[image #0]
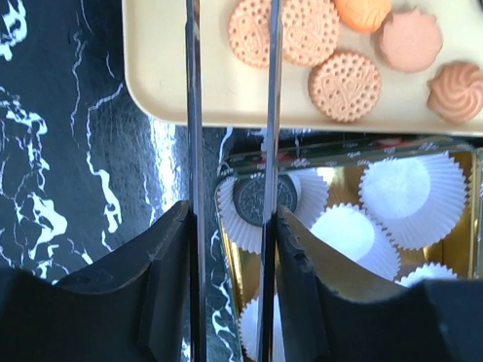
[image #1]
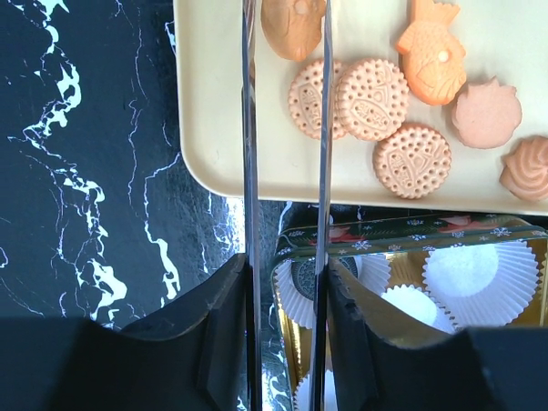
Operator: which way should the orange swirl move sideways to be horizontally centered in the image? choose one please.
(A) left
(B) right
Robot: A
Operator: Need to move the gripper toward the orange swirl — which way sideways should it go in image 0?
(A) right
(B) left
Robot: A
